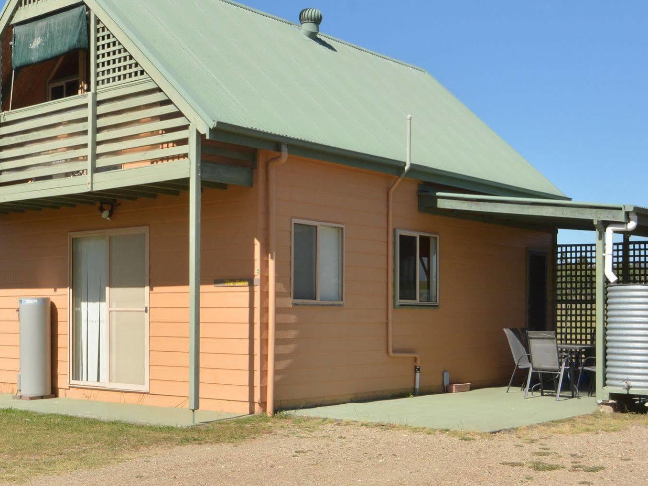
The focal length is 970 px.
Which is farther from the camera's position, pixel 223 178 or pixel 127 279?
pixel 127 279

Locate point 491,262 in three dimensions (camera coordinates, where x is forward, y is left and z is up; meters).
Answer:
(16.30, -2.79, -0.32)

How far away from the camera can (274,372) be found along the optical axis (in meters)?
11.5

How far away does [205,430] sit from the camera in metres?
10.5

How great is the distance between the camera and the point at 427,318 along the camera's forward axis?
47.6 ft

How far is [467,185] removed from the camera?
600 inches

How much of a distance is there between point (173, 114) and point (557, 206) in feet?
16.7

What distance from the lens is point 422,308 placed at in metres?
14.4

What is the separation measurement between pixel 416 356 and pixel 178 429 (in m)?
4.60

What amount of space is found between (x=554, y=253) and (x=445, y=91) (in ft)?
13.8

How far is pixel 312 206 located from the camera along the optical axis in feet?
40.4

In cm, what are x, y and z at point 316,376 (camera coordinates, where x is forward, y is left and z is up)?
(1228, 9, -168)

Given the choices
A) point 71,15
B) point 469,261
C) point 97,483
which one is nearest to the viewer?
point 97,483

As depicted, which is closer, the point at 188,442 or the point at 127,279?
the point at 188,442

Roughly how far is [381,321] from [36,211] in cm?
537

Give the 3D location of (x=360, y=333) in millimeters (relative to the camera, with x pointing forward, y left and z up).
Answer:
(13097, -482, -1214)

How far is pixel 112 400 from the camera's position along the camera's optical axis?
43.2ft

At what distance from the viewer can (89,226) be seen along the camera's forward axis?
13655 mm

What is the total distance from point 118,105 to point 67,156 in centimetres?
108

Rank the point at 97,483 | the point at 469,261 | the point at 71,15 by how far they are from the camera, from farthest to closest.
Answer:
the point at 469,261 → the point at 71,15 → the point at 97,483

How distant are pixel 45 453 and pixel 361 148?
19.0ft

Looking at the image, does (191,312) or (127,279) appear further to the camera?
(127,279)

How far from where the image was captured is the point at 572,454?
8949 millimetres
